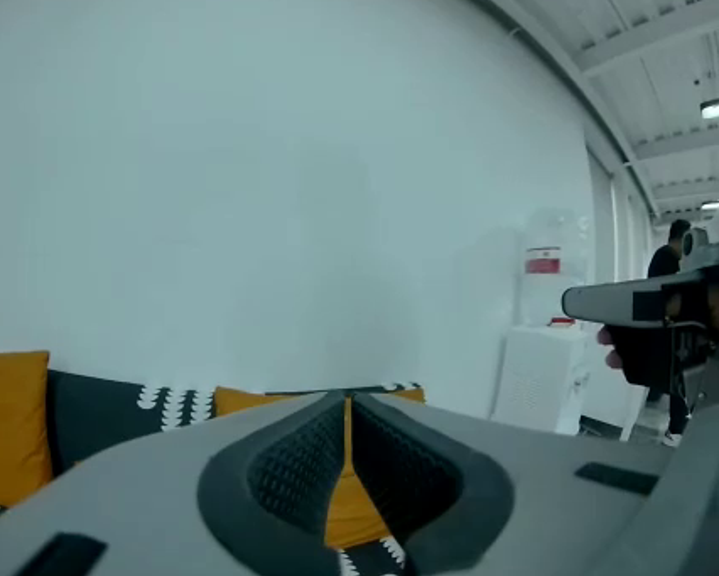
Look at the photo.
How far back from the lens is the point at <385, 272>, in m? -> 0.757 m
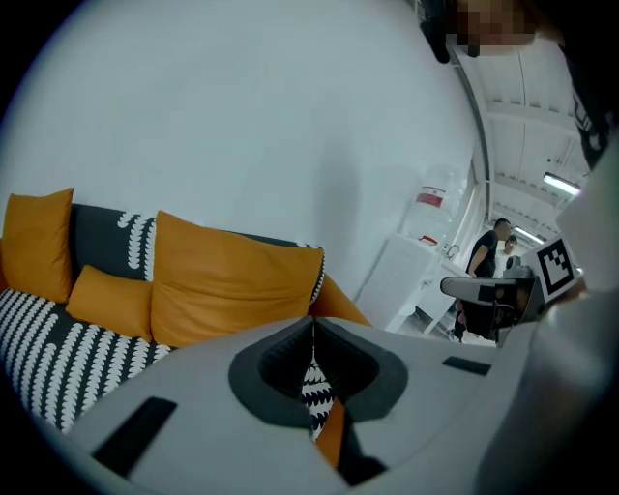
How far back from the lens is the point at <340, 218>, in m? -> 0.656 m
